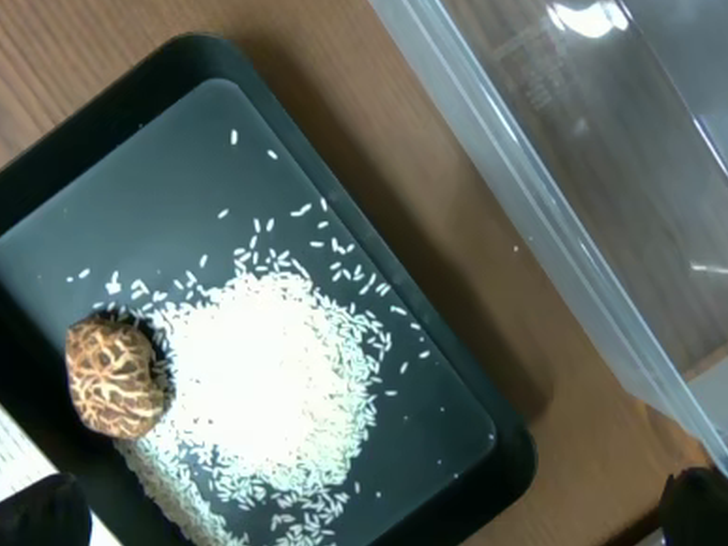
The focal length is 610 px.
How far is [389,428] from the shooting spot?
32.9 centimetres

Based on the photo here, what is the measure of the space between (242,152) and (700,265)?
10.13 inches

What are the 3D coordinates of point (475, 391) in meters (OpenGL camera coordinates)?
(0.061, -0.064, -0.328)

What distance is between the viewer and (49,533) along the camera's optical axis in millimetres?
85

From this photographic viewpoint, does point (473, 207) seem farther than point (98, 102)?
Yes

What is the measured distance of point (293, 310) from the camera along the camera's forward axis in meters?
0.323

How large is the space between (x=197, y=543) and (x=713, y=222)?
13.15 inches

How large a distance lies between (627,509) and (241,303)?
246 mm

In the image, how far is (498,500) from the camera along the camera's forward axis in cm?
31.7

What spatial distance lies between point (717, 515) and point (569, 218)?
0.164 m

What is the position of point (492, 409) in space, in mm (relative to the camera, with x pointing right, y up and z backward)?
(70, -74, -328)

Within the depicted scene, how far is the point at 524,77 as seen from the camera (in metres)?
0.324

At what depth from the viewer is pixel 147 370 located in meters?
0.306

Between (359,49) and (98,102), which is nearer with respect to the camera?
(98,102)

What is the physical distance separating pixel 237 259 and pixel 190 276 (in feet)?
0.085

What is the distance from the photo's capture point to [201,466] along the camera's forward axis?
32.5 centimetres

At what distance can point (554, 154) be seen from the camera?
32.7 centimetres

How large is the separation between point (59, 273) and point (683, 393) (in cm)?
30.1

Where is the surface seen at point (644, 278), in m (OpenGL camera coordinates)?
(0.156, -0.003, -0.333)

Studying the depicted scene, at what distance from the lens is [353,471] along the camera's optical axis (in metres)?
0.329
